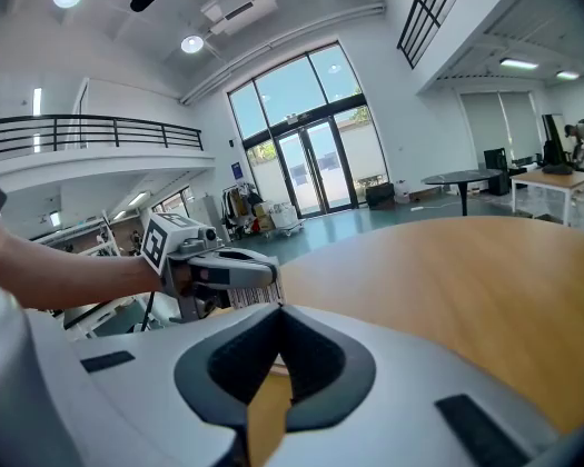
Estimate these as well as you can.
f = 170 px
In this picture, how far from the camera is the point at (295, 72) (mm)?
Approximately 3175 mm

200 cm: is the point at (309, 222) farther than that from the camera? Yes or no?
Yes

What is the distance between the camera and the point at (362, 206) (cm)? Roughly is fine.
Approximately 392 cm

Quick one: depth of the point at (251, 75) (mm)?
Approximately 3326 mm

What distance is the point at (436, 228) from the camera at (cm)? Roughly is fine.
Approximately 41 cm

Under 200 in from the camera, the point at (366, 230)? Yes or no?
Yes

